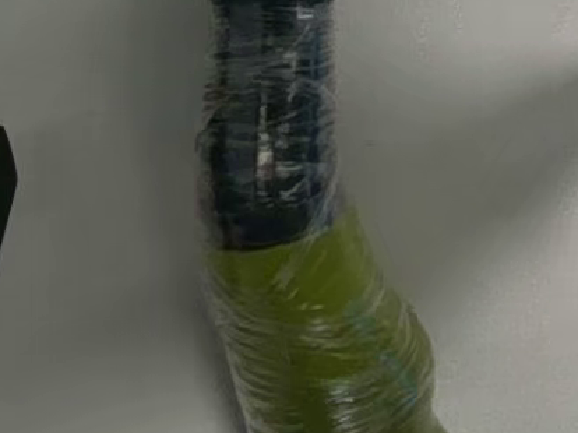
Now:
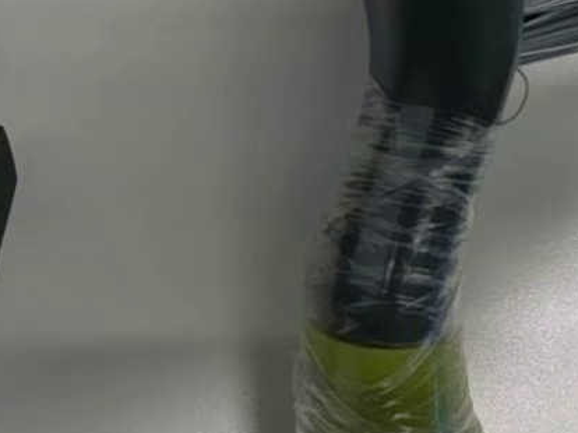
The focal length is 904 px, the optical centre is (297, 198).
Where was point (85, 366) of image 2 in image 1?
[32, 327]
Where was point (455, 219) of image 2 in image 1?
[310, 105]
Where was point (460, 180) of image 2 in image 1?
[304, 67]
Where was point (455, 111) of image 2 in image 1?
[281, 0]
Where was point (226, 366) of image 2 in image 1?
[164, 299]
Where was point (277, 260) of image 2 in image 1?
[187, 188]
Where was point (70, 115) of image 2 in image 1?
out of view
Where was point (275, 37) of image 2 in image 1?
out of view
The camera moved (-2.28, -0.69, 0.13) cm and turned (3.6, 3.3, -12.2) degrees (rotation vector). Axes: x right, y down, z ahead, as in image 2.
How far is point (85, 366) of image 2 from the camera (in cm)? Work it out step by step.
Match in image 1: (32, 327)
Lens distortion: small
Corrected for the turn = (32, 327) rotated by (-3.6, -3.3, 12.2) degrees = (-56, 322)
Parallax in x = -56 - 85 = -141 px
Pixels from centre = -56 - 297 = -353 px
Depth = (focal length · move right - pixels from centre · move ahead) / parallax = (904 · (-2.28) - (-353) · 0.13) / (-141) = (-2061.12 - (-45.89)) / (-141) = -2015.23 / (-141) = 14.3 cm
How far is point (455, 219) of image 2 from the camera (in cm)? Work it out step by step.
Match in image 1: (310, 105)
Lens distortion: small
Corrected for the turn = (310, 105) rotated by (-3.6, -3.3, 12.2) degrees = (272, 161)
Parallax in x = 272 - 455 = -183 px
Pixels from centre = 272 - 297 = -25 px
Depth = (focal length · move right - pixels from centre · move ahead) / parallax = (904 · (-2.28) - (-25) · 0.13) / (-183) = (-2061.12 - (-3.25)) / (-183) = -2057.87 / (-183) = 11.2 cm
